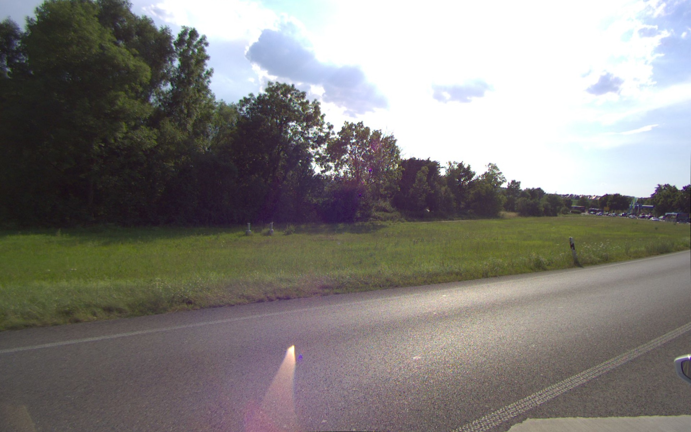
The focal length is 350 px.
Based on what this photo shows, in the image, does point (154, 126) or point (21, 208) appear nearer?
point (21, 208)

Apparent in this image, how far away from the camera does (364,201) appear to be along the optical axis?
5212cm

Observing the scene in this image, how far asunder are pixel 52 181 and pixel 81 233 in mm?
8660

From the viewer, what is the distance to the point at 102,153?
29.1m

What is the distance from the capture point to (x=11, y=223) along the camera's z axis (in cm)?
2268

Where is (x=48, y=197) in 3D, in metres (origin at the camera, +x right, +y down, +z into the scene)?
(-21.34, -1.45, 25.25)

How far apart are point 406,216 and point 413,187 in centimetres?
1021

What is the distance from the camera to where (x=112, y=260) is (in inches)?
491

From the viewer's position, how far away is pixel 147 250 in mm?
15690

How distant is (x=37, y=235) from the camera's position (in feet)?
56.9

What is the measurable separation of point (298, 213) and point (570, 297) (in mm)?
35310

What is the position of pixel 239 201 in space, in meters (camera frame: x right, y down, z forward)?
(-11.06, -1.63, 35.91)

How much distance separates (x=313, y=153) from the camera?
44.6 metres

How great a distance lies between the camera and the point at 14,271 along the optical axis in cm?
1053

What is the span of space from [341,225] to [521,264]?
2597cm

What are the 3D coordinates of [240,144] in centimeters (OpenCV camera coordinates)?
(-1260, -838, 4154)

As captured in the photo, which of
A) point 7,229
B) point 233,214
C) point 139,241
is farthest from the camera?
point 233,214

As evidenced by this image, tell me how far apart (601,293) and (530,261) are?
4749 millimetres

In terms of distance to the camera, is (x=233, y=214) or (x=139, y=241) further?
(x=233, y=214)

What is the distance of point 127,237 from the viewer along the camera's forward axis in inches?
793

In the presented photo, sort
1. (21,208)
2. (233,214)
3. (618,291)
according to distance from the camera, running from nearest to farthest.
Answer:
(618,291) < (21,208) < (233,214)

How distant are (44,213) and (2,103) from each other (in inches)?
321

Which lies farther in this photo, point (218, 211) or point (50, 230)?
point (218, 211)
